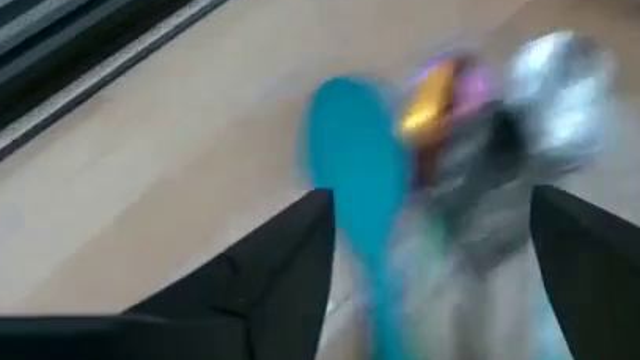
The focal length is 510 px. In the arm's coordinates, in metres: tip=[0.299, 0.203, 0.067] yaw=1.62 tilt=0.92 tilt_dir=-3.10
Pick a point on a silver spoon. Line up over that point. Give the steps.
Silver spoon: at (566, 95)
Going straight down, the gripper lands at: (411, 286)
Gap right in the image ~ 0.057 m
Gap up in the image ~ 0.061 m
Image right, in the arm's axes = (cos(yaw), sin(yaw)) = (cos(1.62), sin(1.62)) = (-0.049, 0.999)
Image up, in the arm's axes = (-sin(yaw), cos(yaw)) = (-0.999, -0.049)
Move = gap right * image right + gap up * image up = 0.057 * (-0.049, 0.999) + 0.061 * (-0.999, -0.049) = (-0.064, 0.054) m
Target = tip + move = (0.299, 0.203) + (-0.064, 0.054) = (0.235, 0.257) m
Length of the move = sqrt((-0.064)**2 + 0.054**2) = 0.084 m
Already lined up (within 0.02 m)? 0.084 >= 0.02, so no
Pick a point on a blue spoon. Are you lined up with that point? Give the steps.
Blue spoon: at (354, 162)
Going straight down, the gripper lands at: (411, 286)
Gap right in the image ~ -0.020 m
Gap up in the image ~ 0.039 m
Image right, in the arm's axes = (cos(yaw), sin(yaw)) = (cos(1.62), sin(1.62)) = (-0.049, 0.999)
Image up, in the arm's axes = (-sin(yaw), cos(yaw)) = (-0.999, -0.049)
Move = gap right * image right + gap up * image up = -0.020 * (-0.049, 0.999) + 0.039 * (-0.999, -0.049) = (-0.038, -0.022) m
Target = tip + move = (0.299, 0.203) + (-0.038, -0.022) = (0.261, 0.181) m
Length of the move = sqrt((-0.038)**2 + (-0.022)**2) = 0.044 m
Lined up (within 0.02 m)? 0.044 >= 0.02, so no
